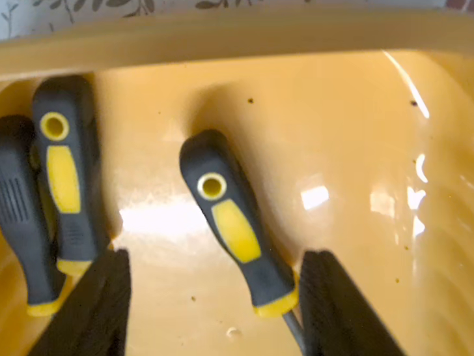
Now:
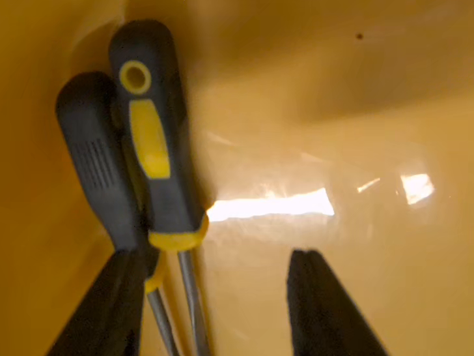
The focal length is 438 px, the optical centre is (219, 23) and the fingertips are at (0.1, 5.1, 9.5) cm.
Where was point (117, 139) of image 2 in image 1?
[34, 177]
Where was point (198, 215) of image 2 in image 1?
[103, 244]
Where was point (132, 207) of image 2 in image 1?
[43, 237]
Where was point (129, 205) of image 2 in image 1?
[40, 236]
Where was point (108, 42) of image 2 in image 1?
[31, 92]
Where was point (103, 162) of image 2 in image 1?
[19, 198]
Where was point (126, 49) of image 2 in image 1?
[48, 102]
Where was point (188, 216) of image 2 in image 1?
[94, 245]
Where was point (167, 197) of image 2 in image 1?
[76, 229]
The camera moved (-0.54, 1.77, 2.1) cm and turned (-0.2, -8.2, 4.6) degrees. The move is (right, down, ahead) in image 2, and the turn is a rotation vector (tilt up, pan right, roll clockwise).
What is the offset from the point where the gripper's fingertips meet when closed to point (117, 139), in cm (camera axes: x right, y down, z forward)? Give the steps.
Match in image 1: (34, 177)
Lens distortion: small
With the camera's turn undone = (34, 177) rotated by (0.2, 8.2, -4.6) degrees = (116, 180)
Shift in y = 180 - 139 = 41 px
Pixels from centre = 180 - 23 = 157 px
Depth = (focal length · move down - pixels from centre · move ahead) / shift = (438 · 1.77 - 157 · 2.1) / 41 = (775.26 - 329.7) / 41 = 445.56 / 41 = 10.9 cm
Right of the camera ≈ -2.5 cm
Down from the camera ≈ 2.7 cm
From the fingertips = (right, down, depth) - fingertips = (-2.5, 2.7, 10.9) - (0.1, 5.1, 9.5) = (-2.6, -2.4, 1.4) cm
Would the fingertips close on that exact spot? no
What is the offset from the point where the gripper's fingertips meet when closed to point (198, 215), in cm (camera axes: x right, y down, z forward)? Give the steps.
Match in image 1: (103, 244)
Lens distortion: small, but non-square pixels can throw off triangulation
Depth ≈ 12.2 cm
Right of the camera ≈ -0.6 cm
Down from the camera ≈ 5.0 cm
From the fingertips = (right, down, depth) - fingertips = (-0.6, 5.0, 12.2) - (0.1, 5.1, 9.5) = (-0.7, -0.1, 2.7) cm
Would the fingertips close on that exact spot? no
